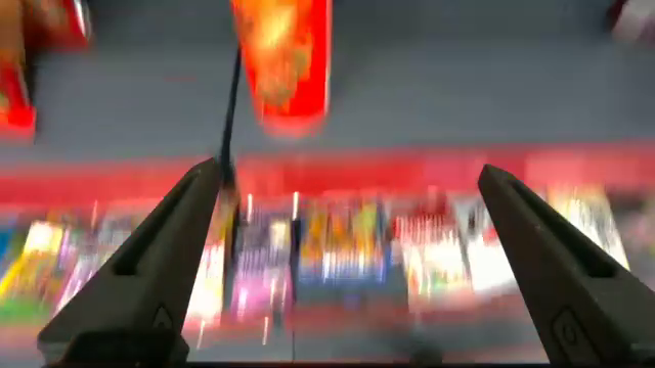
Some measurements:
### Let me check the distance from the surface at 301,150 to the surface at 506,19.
30 centimeters

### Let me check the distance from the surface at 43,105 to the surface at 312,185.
25 centimeters

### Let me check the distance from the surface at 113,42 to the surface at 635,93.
50 centimeters

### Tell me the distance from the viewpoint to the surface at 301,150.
25 centimeters

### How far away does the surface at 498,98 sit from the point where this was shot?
29 centimeters

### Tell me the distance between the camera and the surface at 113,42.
34 centimeters

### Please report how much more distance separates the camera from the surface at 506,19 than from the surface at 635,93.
7 centimeters

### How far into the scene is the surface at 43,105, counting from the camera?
29 centimeters

